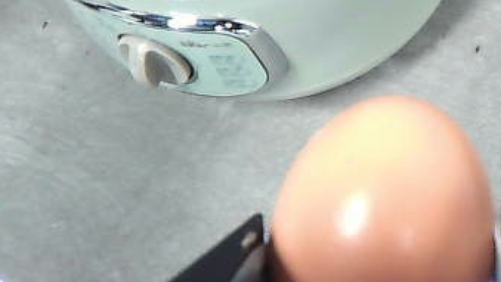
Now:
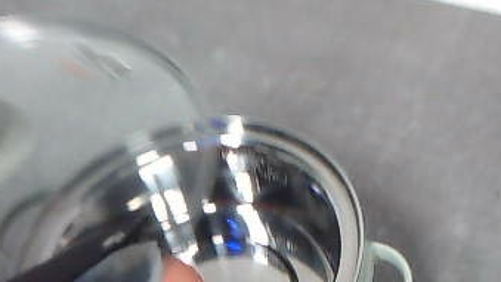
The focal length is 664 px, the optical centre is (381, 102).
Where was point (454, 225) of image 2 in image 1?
out of view
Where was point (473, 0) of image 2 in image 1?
out of view
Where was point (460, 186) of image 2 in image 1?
out of view
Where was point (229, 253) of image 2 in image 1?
out of view
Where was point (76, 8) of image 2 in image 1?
out of view
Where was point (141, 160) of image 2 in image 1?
out of view
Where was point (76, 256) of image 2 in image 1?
on the gripper
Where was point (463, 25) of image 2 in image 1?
out of view
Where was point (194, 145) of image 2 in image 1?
out of view
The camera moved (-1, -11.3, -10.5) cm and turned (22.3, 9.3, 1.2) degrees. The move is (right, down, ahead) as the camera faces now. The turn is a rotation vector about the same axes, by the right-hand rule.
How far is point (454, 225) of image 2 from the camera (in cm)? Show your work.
Same point in image 1: out of view, so can't triangulate
Depth by eye ~ 63.7 cm
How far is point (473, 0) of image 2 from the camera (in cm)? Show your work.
Same point in image 1: out of view, so can't triangulate
Depth by eye ~ 86.7 cm
